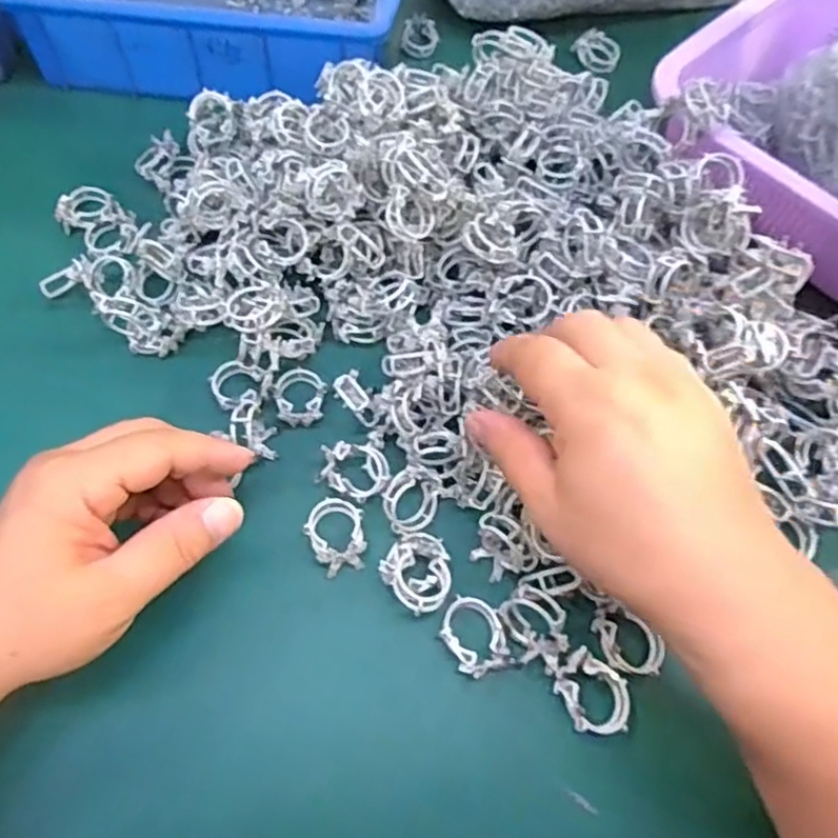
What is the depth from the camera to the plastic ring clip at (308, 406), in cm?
34.4
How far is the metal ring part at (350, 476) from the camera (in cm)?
31.9
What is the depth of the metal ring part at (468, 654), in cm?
28.8
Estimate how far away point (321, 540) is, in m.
0.303
